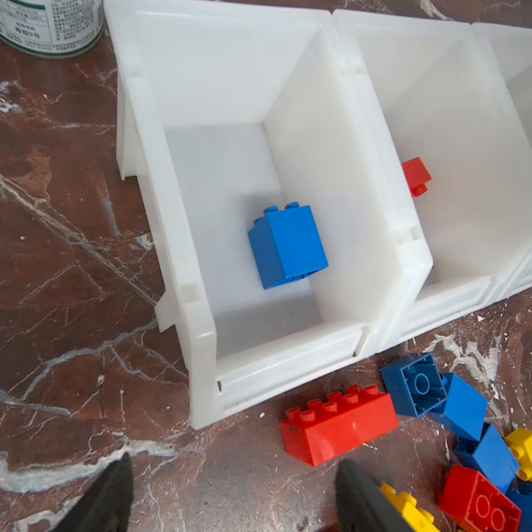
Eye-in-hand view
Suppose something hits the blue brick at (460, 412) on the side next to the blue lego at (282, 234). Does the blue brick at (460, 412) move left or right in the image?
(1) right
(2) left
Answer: (1)
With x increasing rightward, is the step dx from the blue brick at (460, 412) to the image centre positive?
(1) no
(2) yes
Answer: (1)
